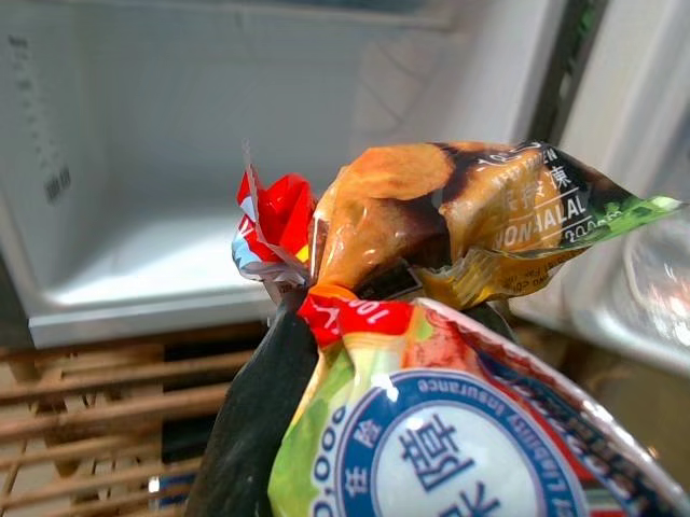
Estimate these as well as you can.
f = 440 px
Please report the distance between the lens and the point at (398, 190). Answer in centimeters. 7.5 centimeters.
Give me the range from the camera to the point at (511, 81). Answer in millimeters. 323 millimeters.
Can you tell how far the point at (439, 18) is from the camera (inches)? 15.5 inches.
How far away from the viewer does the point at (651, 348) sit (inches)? 10.0 inches.
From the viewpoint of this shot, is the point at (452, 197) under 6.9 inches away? Yes.
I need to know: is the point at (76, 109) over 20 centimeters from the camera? Yes.
